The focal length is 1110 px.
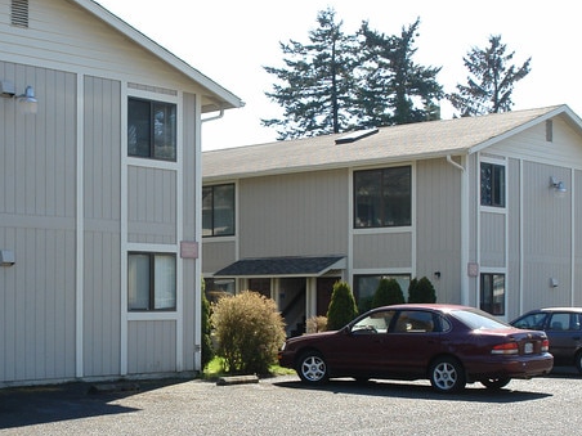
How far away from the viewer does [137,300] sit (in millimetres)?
19940

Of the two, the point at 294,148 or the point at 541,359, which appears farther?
the point at 294,148

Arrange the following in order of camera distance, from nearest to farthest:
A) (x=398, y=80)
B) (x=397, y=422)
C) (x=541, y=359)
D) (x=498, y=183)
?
(x=397, y=422)
(x=541, y=359)
(x=498, y=183)
(x=398, y=80)

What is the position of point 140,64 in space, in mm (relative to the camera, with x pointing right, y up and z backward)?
(-2723, 2774, -20064)

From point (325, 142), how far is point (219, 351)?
1354cm

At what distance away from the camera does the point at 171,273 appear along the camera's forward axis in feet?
67.8

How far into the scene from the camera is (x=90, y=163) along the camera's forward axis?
19101mm

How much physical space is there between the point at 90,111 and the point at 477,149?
12.0m

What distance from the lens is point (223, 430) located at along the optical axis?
44.6 feet

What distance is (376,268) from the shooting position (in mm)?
29719

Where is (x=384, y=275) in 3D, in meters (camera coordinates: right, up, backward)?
(2.41, -1.52, -29.53)

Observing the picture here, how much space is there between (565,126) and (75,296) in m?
18.5

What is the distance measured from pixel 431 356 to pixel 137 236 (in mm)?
5571

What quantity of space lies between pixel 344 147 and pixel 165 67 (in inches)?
479

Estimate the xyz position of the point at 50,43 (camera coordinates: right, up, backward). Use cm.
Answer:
(-406, 296, -1859)

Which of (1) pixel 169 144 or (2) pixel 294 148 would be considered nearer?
(1) pixel 169 144

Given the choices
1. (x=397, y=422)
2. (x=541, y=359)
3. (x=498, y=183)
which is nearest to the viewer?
(x=397, y=422)

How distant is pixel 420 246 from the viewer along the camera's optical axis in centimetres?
2898

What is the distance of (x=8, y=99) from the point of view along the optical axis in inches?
702

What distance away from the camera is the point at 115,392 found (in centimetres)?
1781

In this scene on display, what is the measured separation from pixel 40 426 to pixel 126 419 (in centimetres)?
125

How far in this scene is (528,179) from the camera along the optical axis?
3107 cm

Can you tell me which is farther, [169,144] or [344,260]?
[344,260]
